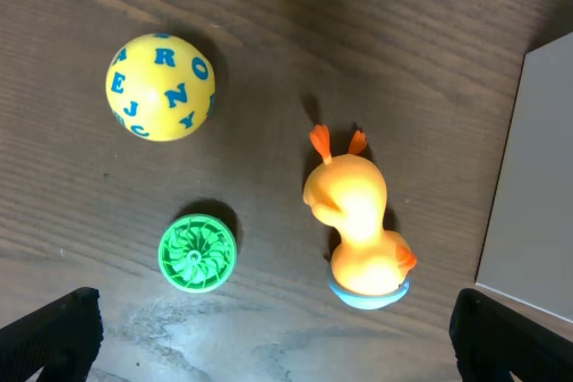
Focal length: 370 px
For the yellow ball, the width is 63 mm.
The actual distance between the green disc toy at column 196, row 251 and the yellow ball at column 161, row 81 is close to 108 mm.
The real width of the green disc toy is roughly 51 mm.
